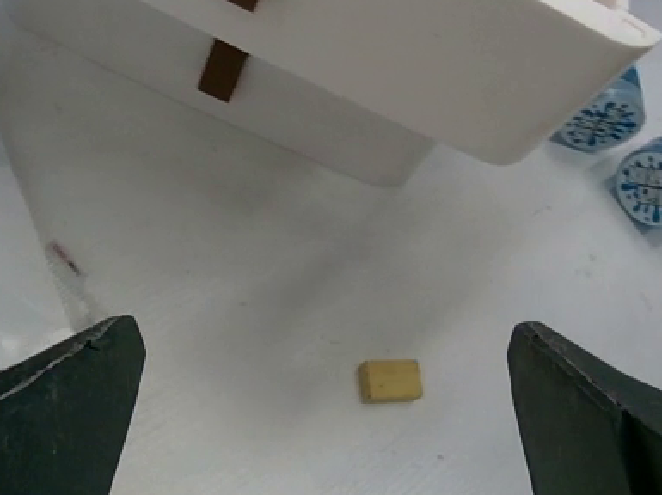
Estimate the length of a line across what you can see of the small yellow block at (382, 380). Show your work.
Actual size ~ 3.5 cm
Edge pixels: (360, 382), (420, 379)
Apparent size = sqrt((420 - 360)**2 + (382 - 379)**2) = 60 px
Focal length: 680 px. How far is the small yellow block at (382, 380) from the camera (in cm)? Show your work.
Distance = focal length * actual size / apparent size = 680 * 3.5 / 60 = 39.7 cm
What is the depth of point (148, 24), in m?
0.38
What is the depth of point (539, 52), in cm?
22.2
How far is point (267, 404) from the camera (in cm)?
35.2
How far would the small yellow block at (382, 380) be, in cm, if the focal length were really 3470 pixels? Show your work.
Distance = focal length * actual size / apparent size = 3470 * 3.5 / 60 = 202.4 cm
